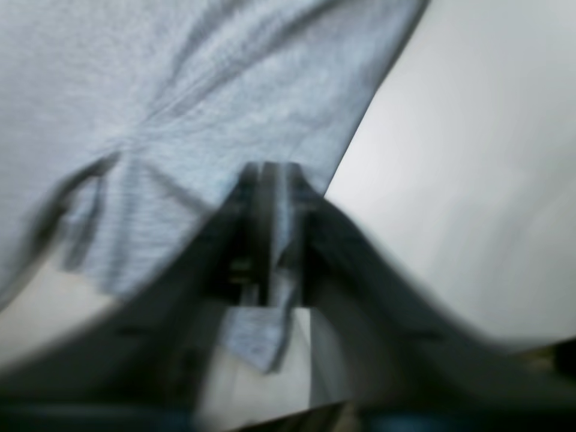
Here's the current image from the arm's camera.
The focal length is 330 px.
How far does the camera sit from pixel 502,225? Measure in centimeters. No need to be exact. 13 centimetres
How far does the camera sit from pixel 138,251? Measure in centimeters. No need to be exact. 19 centimetres
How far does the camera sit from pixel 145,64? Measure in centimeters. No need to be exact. 20 centimetres
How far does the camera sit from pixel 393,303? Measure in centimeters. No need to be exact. 6 centimetres
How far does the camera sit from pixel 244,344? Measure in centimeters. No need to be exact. 16 centimetres
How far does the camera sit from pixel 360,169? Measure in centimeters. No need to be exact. 15 centimetres
